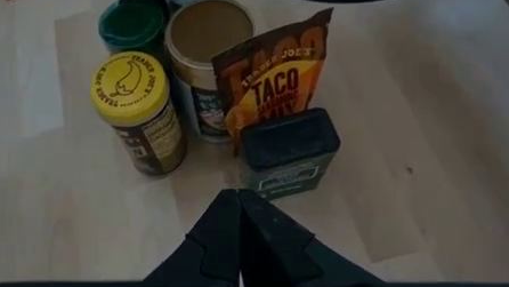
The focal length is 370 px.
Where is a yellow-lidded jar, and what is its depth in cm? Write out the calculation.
Location: (129, 84)
Opposite edges: (110, 123), (170, 104)
Span in pixels = sqrt((170 - 110)**2 + (123 - 104)**2) = 63 px
Actual span ~ 3.9 cm
Depth = focal length * actual span / span in pixels = 370 * 3.9 / 63 = 22.9 cm
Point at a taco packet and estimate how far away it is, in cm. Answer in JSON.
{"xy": [269, 66], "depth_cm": 23.8}
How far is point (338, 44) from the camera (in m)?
0.357
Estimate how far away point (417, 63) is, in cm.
34.0
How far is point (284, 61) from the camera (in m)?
0.240
